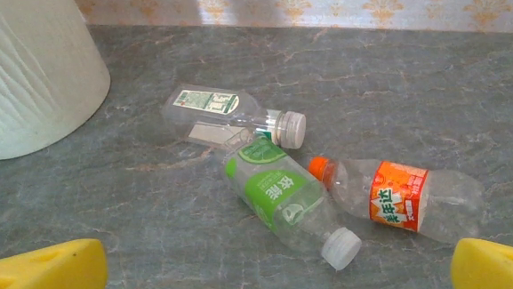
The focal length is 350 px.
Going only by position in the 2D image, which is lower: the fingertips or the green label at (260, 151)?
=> The fingertips.
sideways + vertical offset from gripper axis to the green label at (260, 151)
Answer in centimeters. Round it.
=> 2 cm to the left, 10 cm down.
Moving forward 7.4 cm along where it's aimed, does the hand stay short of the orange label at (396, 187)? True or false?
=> True.
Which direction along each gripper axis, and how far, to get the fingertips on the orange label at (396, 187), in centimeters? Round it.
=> 10 cm to the right, 10 cm down, 17 cm forward.
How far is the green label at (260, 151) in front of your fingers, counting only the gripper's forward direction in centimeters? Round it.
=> 22 cm.
